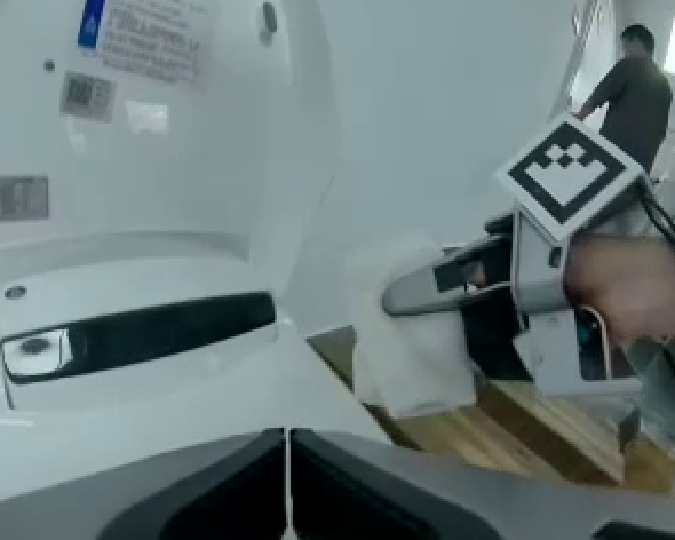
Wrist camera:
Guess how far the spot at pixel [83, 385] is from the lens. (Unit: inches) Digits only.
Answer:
9
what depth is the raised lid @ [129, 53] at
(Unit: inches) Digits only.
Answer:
10
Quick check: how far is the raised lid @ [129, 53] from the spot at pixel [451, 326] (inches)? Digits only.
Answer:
15
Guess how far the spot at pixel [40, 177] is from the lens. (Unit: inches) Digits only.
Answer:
9
